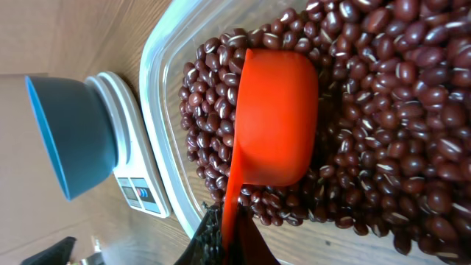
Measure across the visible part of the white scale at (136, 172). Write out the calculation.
Real size ~ 21.2 cm
Opposite edges: (104, 72), (149, 214)
Size in the image = sqrt((149 - 104)**2 + (214 - 72)**2) = 149 px
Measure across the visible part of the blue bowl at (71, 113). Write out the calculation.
Real size ~ 13.9 cm
Opposite edges: (59, 78), (95, 185)
Size in the image = sqrt((95 - 59)**2 + (185 - 78)**2) = 113 px
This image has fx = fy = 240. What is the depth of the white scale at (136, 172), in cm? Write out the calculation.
Depth = focal length * real size / size in the image = 240 * 21.2 / 149 = 34.1 cm
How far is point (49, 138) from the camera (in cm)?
36.6
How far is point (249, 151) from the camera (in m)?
0.089
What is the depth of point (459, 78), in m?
0.067
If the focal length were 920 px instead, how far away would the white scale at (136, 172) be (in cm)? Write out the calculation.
Depth = focal length * real size / size in the image = 920 * 21.2 / 149 = 130.9 cm
